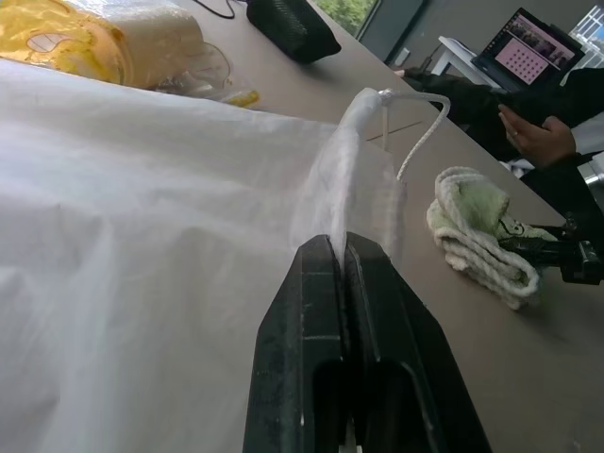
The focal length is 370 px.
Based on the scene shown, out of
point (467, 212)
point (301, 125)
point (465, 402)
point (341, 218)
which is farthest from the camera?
point (467, 212)

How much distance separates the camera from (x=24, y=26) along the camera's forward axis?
0.209m

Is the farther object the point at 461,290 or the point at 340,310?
the point at 461,290

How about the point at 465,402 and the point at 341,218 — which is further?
the point at 341,218

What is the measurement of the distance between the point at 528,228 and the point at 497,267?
66mm

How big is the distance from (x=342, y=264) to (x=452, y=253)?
0.294 m

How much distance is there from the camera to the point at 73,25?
0.737ft

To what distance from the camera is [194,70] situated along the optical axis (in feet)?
1.049

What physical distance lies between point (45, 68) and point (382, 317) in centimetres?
23.4

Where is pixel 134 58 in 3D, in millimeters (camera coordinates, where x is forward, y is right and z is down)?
(251, -115, -115)

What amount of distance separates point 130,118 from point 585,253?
35.8cm

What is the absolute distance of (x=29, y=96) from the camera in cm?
18.8

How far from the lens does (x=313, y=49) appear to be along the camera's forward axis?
1.550 feet

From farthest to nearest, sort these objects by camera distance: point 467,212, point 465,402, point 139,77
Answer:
1. point 467,212
2. point 139,77
3. point 465,402

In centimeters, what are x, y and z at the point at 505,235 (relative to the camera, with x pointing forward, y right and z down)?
(36.0, 19.6, 0.8)

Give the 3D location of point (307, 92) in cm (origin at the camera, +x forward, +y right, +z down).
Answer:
(44.1, 0.5, -16.0)

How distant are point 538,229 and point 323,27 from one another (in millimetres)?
346

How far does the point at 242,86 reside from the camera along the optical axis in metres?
0.377

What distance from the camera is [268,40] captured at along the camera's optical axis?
1.625 ft

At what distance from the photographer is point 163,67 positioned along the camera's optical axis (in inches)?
11.07

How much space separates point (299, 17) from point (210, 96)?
22.0 centimetres

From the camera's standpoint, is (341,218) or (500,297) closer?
(341,218)

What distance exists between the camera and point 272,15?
47.8 centimetres
